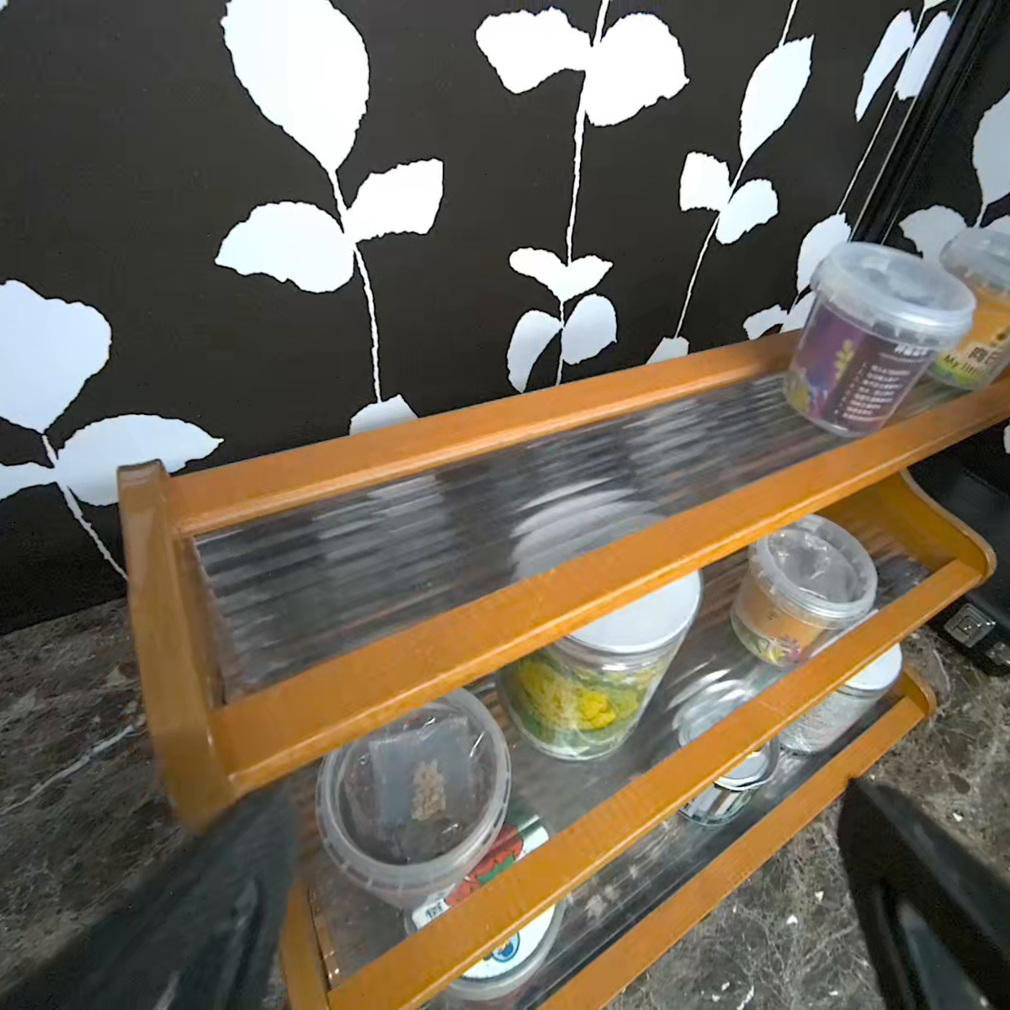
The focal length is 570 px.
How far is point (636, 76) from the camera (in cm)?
47.2
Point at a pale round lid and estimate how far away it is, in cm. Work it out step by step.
Position in the image: (895, 292)
Edge pixels: (820, 264), (971, 324)
Span in the image = √((971 - 820)² + (324 - 264)²) = 162 px
Actual span ≈ 6.7 cm
Distance = focal length × actual span / span in the image = 570 × 6.7 / 162 = 23.6 cm
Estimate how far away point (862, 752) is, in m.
0.458
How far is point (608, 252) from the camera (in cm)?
57.2
